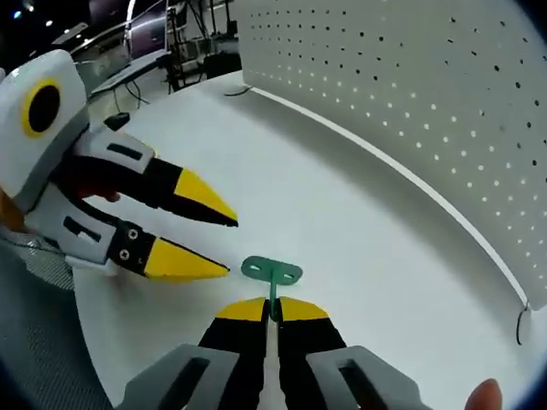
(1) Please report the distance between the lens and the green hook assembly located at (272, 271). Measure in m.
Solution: From the viewpoint of this photo, the green hook assembly located at (272, 271) is 0.142 m away.
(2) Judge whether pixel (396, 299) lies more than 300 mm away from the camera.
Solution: no
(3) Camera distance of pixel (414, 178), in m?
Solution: Pixel (414, 178) has a depth from the camera of 0.214 m.
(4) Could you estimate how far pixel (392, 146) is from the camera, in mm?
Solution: From the lens, pixel (392, 146) is about 217 mm away.
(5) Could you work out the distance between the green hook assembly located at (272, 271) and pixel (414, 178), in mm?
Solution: The straight-line distance between the green hook assembly located at (272, 271) and pixel (414, 178) is 212 mm.
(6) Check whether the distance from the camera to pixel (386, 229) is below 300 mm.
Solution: yes
